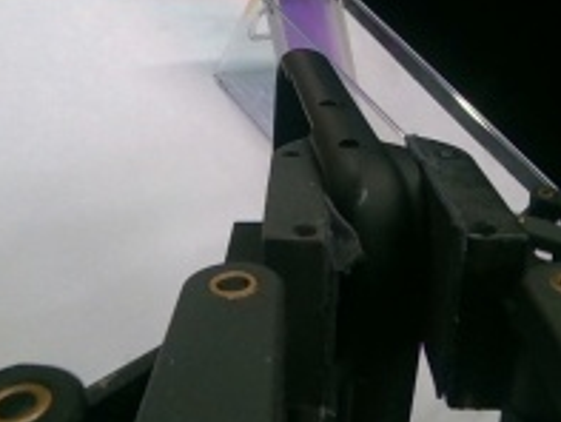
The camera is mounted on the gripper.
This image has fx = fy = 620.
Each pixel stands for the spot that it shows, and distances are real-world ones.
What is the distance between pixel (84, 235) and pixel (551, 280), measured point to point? Approx. 24.6 cm
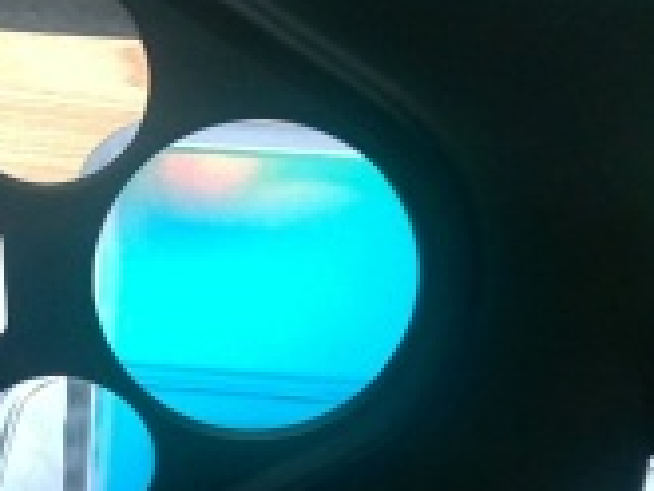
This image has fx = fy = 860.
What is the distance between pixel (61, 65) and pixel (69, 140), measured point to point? Approx. 4.0 cm
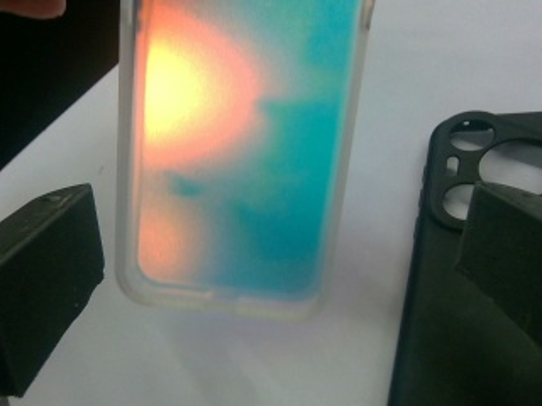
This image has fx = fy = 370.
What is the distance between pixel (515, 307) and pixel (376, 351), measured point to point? Approx. 7.4 cm
